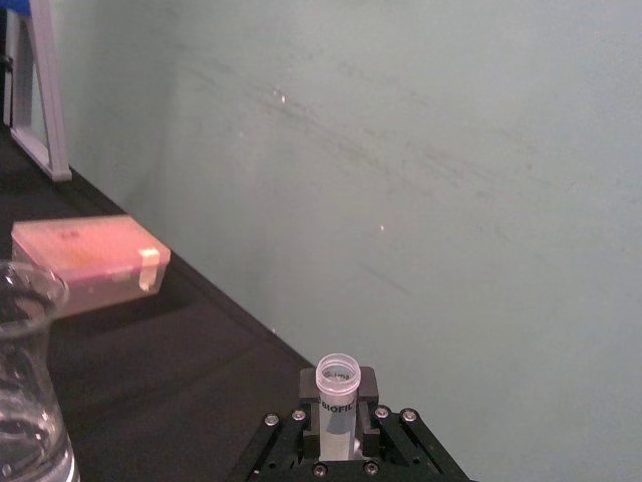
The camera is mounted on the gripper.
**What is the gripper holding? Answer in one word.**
Tube

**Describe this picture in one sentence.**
A black gripper holds an open plastic tube near a pale wall, with a pink-topped box and a clear glass vessel on a dark surface to the left.

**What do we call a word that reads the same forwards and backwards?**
A word that reads the same in both directions is called a palindrome.

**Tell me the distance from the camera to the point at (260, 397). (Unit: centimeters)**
around 36.2 cm

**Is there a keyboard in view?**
No, there isn't one.

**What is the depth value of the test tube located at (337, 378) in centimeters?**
around 15.1 cm

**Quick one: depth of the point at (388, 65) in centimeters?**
around 68.9 cm

